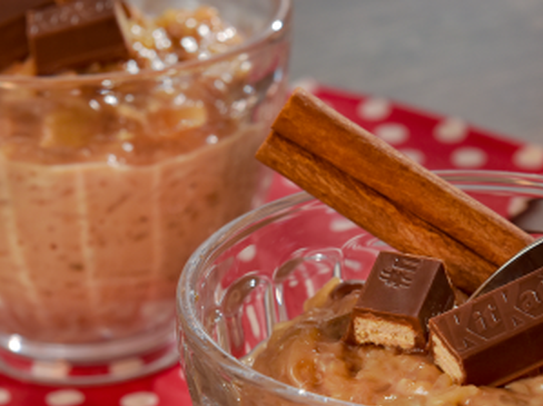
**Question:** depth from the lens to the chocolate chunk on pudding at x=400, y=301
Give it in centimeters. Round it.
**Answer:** 28

